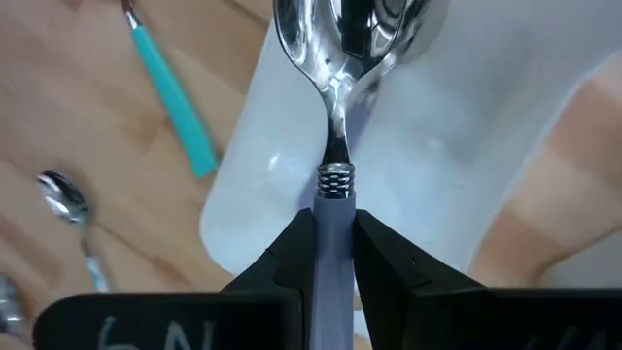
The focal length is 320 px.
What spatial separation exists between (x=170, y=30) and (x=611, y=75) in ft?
0.94

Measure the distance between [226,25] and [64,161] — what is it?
17.9cm

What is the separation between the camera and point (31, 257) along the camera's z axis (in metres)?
0.28

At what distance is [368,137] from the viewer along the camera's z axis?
21.0cm

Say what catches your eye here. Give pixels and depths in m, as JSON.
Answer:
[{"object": "lavender-handled spoon", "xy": [335, 146], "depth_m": 0.098}, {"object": "white bin", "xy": [466, 146], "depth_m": 0.200}]

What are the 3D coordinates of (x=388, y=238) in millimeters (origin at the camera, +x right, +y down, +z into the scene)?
(21, 17, 83)

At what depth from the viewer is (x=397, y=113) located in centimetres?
20.5

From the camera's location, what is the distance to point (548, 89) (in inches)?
7.44

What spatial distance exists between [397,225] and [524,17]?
0.480 ft

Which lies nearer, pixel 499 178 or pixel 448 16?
pixel 448 16

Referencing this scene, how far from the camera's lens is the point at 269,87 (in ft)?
0.72

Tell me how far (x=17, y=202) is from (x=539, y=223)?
41.8 cm

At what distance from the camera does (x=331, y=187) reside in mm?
97

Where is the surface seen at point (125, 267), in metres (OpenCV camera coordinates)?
(-0.158, 0.083, 0.270)

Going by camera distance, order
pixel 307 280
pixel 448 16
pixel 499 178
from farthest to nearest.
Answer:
pixel 499 178, pixel 448 16, pixel 307 280

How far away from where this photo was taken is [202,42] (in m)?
0.22

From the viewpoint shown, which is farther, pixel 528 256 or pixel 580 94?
pixel 528 256

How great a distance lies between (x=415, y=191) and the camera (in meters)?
0.21
